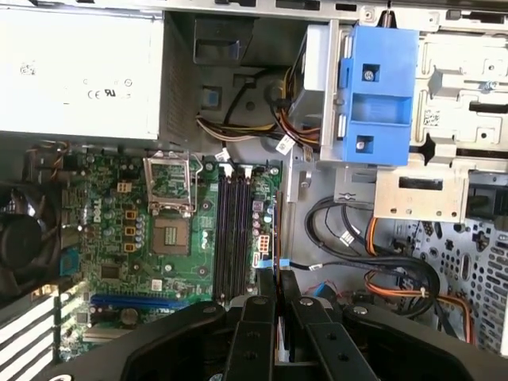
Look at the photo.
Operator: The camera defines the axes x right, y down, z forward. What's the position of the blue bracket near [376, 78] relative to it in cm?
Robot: (7.5, -7.1, 19.2)
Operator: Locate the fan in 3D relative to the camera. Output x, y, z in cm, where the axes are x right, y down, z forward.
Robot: (-19.0, 1.7, 26.2)
